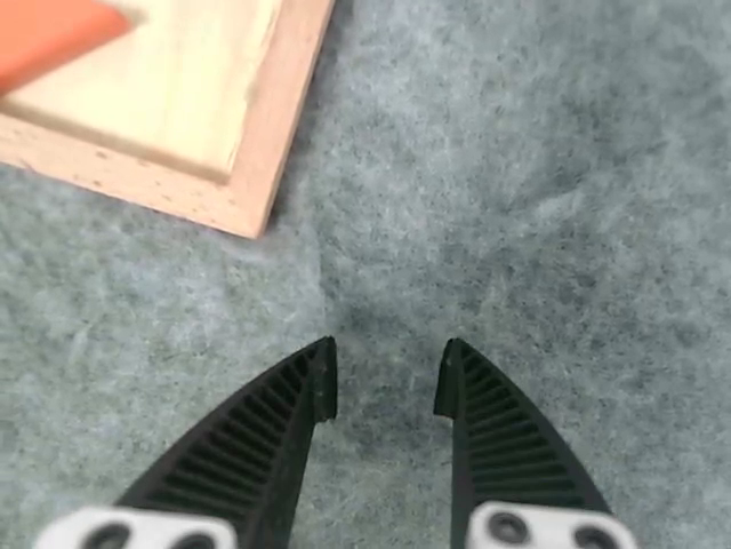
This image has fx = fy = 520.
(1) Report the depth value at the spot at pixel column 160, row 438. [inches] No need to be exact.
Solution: 5in
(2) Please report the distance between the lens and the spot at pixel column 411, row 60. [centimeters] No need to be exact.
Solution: 12cm
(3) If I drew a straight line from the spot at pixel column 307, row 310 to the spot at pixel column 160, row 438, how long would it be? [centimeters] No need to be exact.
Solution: 4cm
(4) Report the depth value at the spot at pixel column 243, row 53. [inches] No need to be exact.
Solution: 5in
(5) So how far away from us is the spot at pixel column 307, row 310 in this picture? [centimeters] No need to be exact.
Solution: 12cm
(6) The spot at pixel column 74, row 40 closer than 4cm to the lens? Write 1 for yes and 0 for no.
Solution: 0
